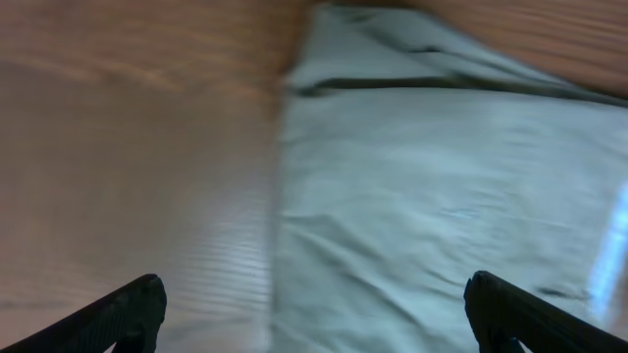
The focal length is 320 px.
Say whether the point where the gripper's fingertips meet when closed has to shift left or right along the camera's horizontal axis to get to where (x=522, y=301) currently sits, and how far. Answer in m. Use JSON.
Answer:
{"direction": "right", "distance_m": 0.050}

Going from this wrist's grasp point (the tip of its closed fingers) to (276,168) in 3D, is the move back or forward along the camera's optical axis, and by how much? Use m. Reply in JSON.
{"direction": "forward", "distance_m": 0.154}

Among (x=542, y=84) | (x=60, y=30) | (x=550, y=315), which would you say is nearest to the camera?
(x=550, y=315)

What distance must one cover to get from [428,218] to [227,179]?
0.165m

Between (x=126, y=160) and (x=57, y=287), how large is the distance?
0.121 metres

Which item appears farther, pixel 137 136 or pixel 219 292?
pixel 219 292

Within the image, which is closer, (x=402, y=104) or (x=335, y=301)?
(x=402, y=104)

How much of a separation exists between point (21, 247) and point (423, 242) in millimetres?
322

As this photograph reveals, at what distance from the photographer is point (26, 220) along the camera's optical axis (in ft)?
0.805

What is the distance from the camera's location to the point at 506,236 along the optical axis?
0.268m

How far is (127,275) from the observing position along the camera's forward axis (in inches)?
10.06

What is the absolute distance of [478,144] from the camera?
0.836 feet

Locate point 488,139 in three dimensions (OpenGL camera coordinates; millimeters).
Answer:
(138, 30, -255)

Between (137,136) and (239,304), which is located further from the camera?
(239,304)

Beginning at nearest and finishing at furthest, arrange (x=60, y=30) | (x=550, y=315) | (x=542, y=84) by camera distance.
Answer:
(x=550, y=315), (x=60, y=30), (x=542, y=84)

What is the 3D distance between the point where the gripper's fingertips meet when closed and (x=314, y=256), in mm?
169

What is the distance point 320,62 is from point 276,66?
3.3 centimetres

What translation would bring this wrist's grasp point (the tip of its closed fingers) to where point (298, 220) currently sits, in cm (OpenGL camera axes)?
(-1.3, -0.1, -16.1)

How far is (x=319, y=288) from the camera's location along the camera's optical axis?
0.265 metres

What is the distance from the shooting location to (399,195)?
0.258 meters

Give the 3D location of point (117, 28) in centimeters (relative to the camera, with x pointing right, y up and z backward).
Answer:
(-14.4, 10.7, -22.8)

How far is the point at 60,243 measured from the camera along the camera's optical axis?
249 millimetres

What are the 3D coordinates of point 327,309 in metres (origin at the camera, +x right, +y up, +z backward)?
(0.009, -0.112, -0.268)

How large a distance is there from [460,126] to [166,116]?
22.8 cm

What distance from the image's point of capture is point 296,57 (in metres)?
0.237

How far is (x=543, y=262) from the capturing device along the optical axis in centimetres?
27.3

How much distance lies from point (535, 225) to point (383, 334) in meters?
0.160
